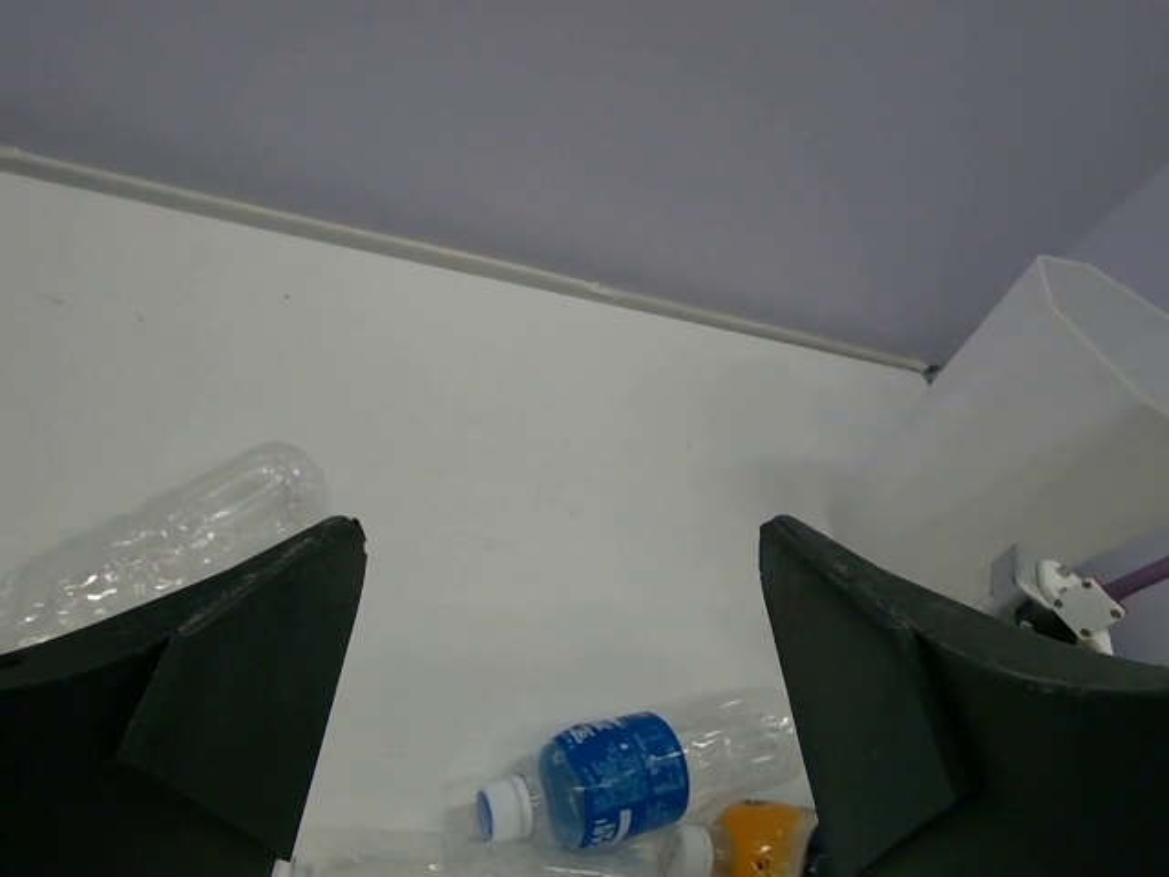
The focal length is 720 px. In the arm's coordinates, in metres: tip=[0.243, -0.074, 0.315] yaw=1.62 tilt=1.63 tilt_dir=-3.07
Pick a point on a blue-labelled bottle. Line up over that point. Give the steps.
Blue-labelled bottle: at (620, 777)
Going straight down, the gripper lands at: (340, 862)
Offset right in the image ≈ 0.133 m
Offset up in the image ≈ 0.042 m
Image right, in the arm's axes = (cos(yaw), sin(yaw)) = (cos(1.62), sin(1.62)) = (-0.049, 0.999)
Image up, in the arm's axes = (-sin(yaw), cos(yaw)) = (-0.999, -0.049)
Move = offset right * image right + offset up * image up = 0.133 * (-0.049, 0.999) + 0.042 * (-0.999, -0.049) = (-0.048, 0.131) m
Target = tip + move = (0.243, -0.074) + (-0.048, 0.131) = (0.195, 0.057) m
Length of the move = sqrt((-0.048)^2 + 0.131^2) = 0.140 m
Lined up to begin with (within 0.02 m)? 0.140 >= 0.02, so no
